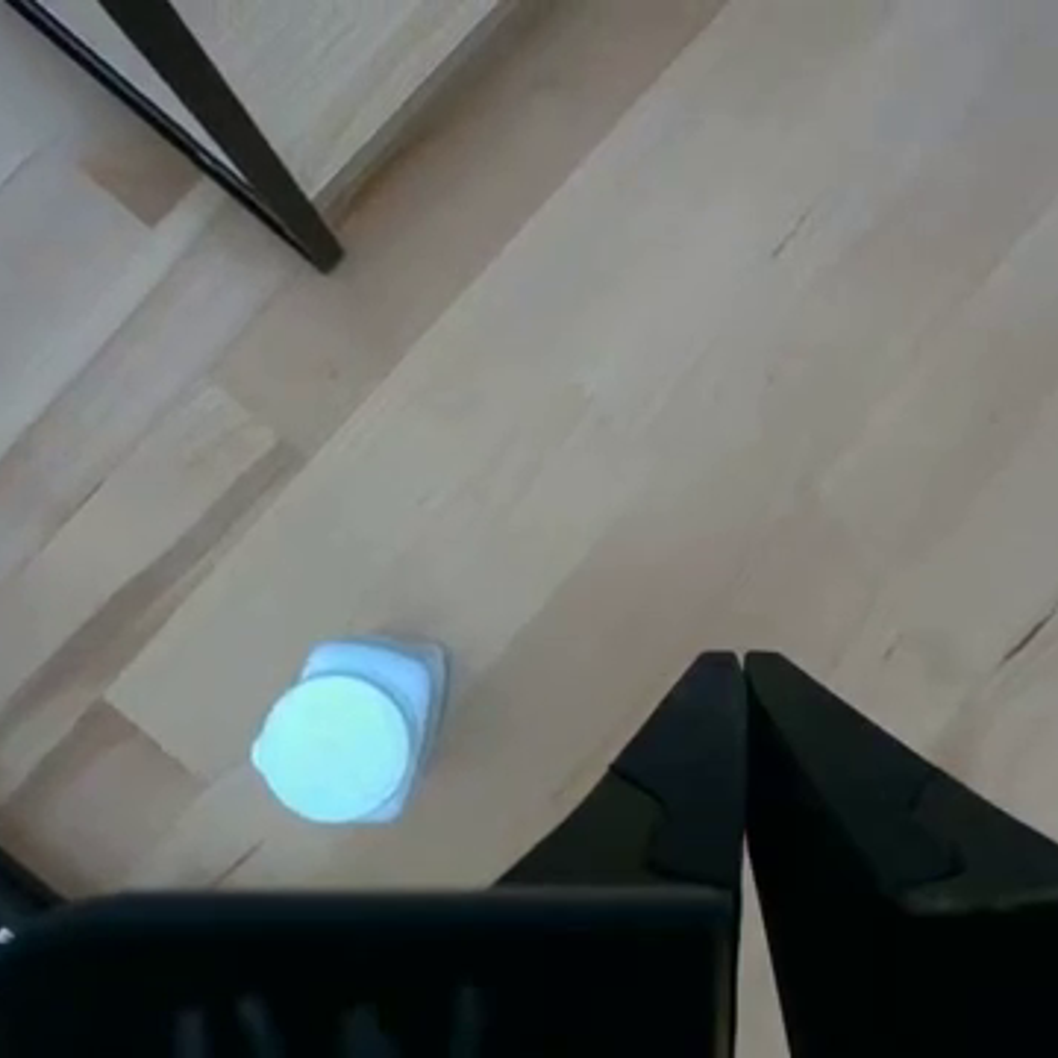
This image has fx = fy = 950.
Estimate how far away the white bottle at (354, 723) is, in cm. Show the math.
True size ≈ 5.5 cm
Edge pixels: (307, 818), (395, 642)
Size in the image = √((395 − 307)² + (818 − 642)²) = 197 px
Distance from the camera = focal length × true size / size in the image = 950 × 5.5 / 197 = 26.5 cm
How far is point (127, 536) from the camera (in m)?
0.329
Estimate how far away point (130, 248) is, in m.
0.331
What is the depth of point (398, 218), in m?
0.340
